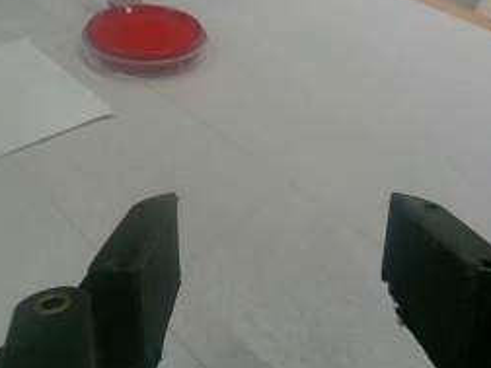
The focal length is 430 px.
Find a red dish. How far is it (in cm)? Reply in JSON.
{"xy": [143, 37], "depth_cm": 27.0}
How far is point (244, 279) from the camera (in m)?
0.17
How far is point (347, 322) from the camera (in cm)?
15.7
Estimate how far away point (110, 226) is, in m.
0.18
